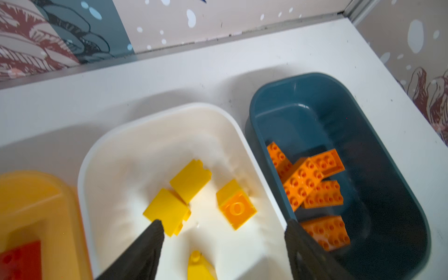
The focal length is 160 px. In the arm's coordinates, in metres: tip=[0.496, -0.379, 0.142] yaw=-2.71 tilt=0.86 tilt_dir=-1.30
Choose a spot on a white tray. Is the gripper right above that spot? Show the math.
White tray: at (126, 150)
Where the gripper would land: (206, 214)
Gap right in the image ≈ -0.097 m
Gap up in the image ≈ 0.064 m
Image right, in the arm's axes = (cos(yaw), sin(yaw)) = (cos(-2.71), sin(-2.71)) = (-0.908, -0.418)
Image up, in the arm's axes = (-sin(yaw), cos(yaw)) = (0.418, -0.908)
Move = gap right × image right + gap up × image up = -0.097 × (-0.908, -0.418) + 0.064 × (0.418, -0.908) = (0.115, -0.018) m
Goal = tip + move = (0.496, -0.379) + (0.115, -0.018) = (0.611, -0.397) m
Length of the move = √(0.115² + (-0.018)²) = 0.116 m
Lined up (within 0.02 m)? 0.116 ≥ 0.02, so no
